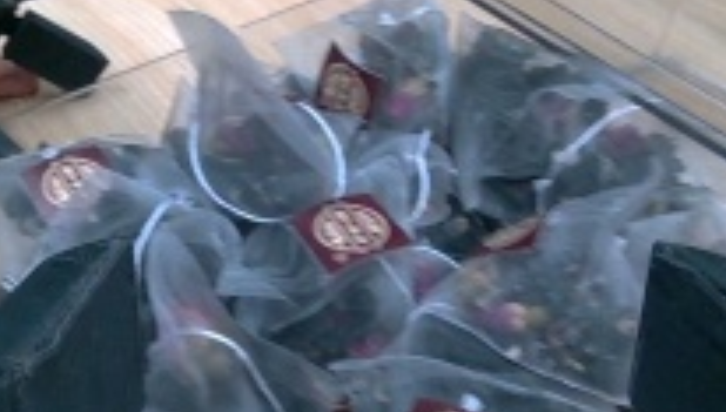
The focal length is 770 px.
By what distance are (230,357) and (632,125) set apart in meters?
0.109

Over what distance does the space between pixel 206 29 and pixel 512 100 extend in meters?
0.074

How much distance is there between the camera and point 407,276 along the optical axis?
0.523 feet

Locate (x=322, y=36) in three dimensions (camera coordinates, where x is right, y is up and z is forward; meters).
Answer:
(-0.011, 0.045, 0.208)

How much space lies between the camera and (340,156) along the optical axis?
17.9cm

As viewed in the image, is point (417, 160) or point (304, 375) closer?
point (304, 375)

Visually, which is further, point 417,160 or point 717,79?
point 717,79

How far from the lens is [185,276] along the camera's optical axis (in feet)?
0.485

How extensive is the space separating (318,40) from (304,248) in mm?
72

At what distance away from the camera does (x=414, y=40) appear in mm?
203

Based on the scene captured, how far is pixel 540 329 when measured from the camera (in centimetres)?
15.0

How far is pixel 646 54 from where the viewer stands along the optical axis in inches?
15.14

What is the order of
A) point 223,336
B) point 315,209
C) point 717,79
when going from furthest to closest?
point 717,79 → point 315,209 → point 223,336

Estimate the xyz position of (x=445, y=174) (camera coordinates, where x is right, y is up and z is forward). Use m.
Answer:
(0.020, 0.007, 0.188)

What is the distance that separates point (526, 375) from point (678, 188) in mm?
56

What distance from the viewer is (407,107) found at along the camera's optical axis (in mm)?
198

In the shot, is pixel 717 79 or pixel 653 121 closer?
pixel 653 121

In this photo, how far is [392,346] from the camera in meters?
0.160

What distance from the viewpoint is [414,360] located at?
0.152 m

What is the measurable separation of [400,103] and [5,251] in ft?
0.335

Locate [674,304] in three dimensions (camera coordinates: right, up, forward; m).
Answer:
(0.039, -0.012, 0.096)

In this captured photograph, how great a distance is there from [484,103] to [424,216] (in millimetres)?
33

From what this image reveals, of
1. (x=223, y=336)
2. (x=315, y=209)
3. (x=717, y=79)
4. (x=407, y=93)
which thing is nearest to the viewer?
(x=223, y=336)
